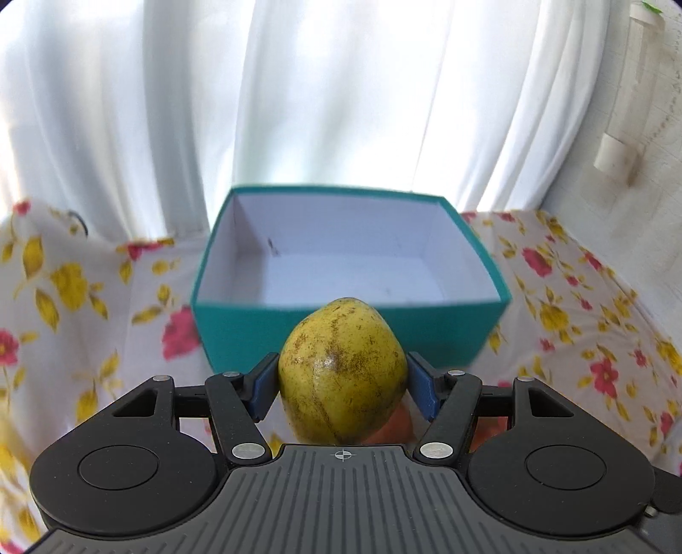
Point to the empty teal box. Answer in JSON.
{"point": [341, 249]}
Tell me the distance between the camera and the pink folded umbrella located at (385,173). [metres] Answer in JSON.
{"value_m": null}
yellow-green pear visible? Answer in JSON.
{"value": true}
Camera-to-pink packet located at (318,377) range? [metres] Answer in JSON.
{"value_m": null}
